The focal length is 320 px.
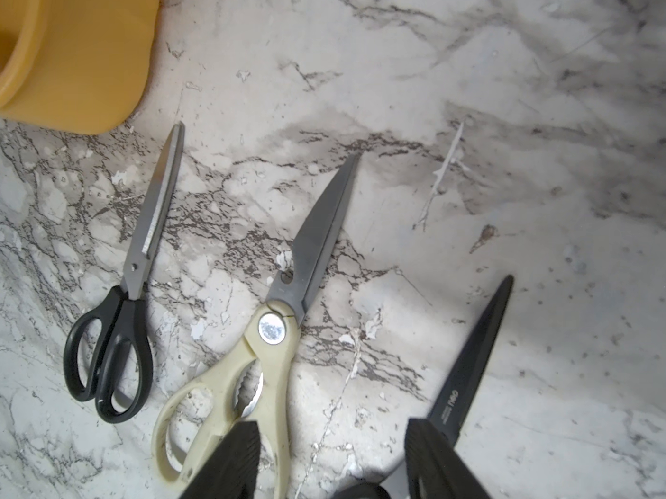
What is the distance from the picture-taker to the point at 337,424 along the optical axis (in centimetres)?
15.3

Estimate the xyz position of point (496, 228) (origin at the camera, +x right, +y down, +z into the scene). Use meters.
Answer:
(0.067, -0.008, 0.134)

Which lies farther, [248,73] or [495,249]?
[248,73]

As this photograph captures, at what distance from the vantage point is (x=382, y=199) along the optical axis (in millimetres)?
146

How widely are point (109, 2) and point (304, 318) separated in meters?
0.16

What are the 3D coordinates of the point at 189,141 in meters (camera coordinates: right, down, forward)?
(-0.079, -0.055, 0.173)

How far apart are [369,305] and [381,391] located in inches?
1.47

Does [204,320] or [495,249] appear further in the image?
[204,320]

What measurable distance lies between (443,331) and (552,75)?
10.3 cm

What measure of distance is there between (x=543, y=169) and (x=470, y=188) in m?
0.03

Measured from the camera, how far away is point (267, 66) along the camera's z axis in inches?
6.31

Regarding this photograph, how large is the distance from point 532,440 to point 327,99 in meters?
0.16

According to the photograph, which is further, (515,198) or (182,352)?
(182,352)

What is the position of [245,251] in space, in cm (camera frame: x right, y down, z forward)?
(-4.6, 0.1, 16.5)

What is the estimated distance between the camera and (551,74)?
12.9 cm

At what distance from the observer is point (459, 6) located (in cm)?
13.7

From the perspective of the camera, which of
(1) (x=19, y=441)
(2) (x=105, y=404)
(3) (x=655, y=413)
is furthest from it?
(1) (x=19, y=441)

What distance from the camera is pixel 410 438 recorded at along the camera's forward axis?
0.09 m

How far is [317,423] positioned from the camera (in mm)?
156

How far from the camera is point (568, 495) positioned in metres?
0.13

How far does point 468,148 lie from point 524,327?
0.07 metres

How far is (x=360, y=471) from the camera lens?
150mm

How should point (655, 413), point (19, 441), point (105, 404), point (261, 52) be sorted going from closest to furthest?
1. point (655, 413)
2. point (261, 52)
3. point (105, 404)
4. point (19, 441)
